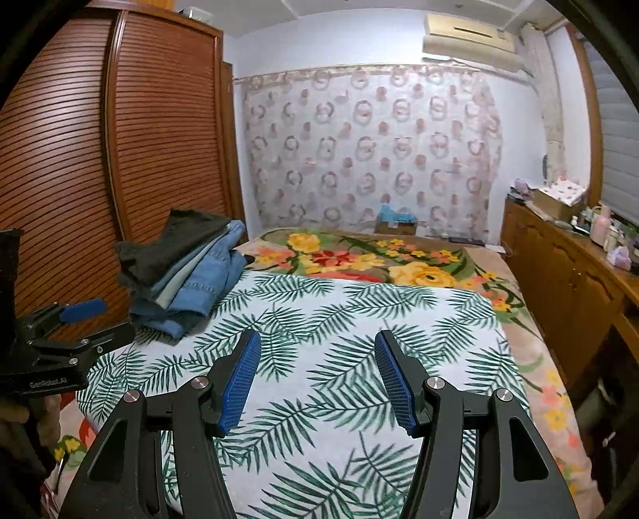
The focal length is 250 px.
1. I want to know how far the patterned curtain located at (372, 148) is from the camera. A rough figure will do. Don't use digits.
one hundred eighty-three centimetres
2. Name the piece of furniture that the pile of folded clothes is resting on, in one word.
Bed
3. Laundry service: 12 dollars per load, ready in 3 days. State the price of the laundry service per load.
12 dollars
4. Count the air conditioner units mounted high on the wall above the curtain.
One unit
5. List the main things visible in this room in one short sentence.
There is a bed with printed covers, folded clothes, a wooden wardrobe, a patterned curtain, an air conditioner and a wooden cabinet with items on top.
